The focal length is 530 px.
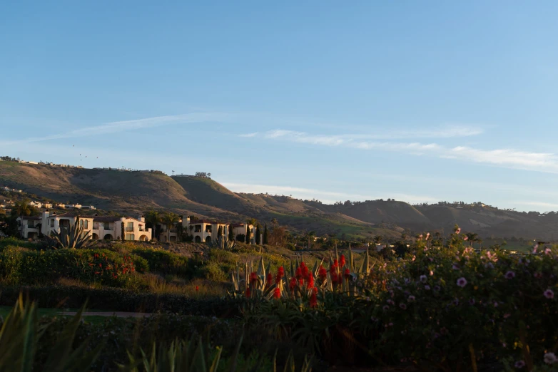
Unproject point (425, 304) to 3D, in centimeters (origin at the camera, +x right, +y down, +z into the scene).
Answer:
(150, 121, 545)

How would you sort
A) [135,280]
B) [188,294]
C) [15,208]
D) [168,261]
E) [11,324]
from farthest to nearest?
[15,208]
[168,261]
[135,280]
[188,294]
[11,324]

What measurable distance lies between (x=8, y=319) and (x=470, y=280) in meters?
3.92

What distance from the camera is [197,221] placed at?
69188 mm

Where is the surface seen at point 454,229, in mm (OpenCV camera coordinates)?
(2257, 565, 6871)

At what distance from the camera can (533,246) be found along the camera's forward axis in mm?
5215

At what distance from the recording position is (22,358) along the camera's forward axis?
3.10 meters

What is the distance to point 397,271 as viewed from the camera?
670 centimetres

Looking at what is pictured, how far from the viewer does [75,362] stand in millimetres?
3311

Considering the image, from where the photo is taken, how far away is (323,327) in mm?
7348

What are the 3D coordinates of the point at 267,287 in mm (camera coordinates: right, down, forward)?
(-223, 1929, 10117)

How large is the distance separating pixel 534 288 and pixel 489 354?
1653 millimetres

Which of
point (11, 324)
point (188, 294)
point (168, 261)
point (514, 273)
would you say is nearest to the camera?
point (11, 324)

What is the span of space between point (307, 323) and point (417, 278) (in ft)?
6.46

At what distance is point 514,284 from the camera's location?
187 inches

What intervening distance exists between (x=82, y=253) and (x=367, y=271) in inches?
628

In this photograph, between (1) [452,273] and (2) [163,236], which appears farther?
(2) [163,236]

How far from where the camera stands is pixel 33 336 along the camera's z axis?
3244mm

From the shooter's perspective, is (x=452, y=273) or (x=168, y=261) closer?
(x=452, y=273)

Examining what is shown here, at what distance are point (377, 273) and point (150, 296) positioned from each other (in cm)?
795

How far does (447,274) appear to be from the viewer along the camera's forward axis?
547 cm

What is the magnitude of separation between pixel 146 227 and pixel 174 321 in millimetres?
59885

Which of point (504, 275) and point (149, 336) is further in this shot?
point (149, 336)
